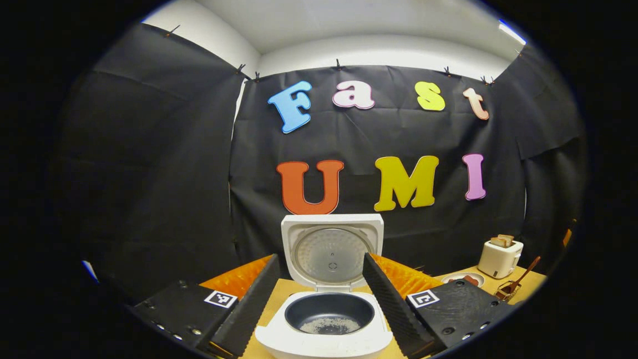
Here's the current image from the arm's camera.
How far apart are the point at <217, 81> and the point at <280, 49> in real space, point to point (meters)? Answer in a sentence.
The direct distance between the point at <217, 81> and the point at <280, 49> works out to 1.263 m.
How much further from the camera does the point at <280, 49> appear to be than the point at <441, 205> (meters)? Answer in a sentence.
Compared with the point at <441, 205>, the point at <280, 49> is farther from the lens by 0.706 m.
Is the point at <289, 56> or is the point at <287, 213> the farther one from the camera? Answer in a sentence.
Seen from the camera, of the point at <289, 56> and the point at <287, 213> the further one is the point at <289, 56>.
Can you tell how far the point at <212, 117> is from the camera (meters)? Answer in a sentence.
Looking through the camera, the point at <212, 117> is about 0.721 m away.
